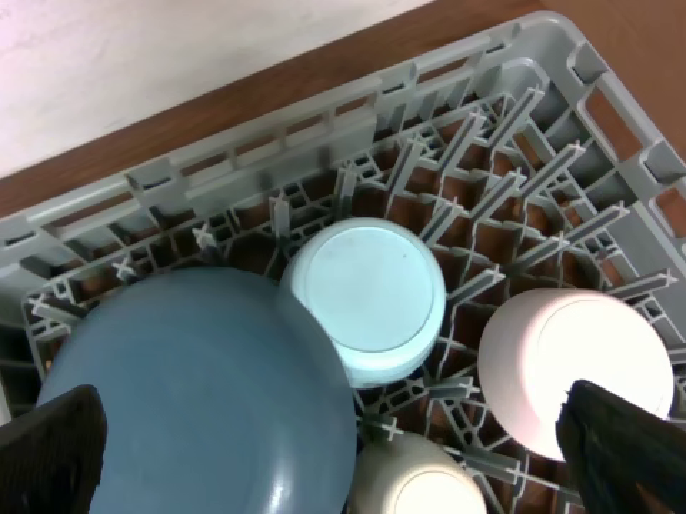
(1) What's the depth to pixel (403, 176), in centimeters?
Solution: 38.4 centimeters
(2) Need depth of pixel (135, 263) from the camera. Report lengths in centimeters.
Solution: 35.9 centimeters
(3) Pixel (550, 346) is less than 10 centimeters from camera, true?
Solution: Nope
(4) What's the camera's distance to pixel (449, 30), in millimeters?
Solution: 481 millimeters
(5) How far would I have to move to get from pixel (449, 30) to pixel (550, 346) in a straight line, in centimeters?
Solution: 34.6 centimeters
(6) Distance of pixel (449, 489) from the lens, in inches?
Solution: 9.7 inches
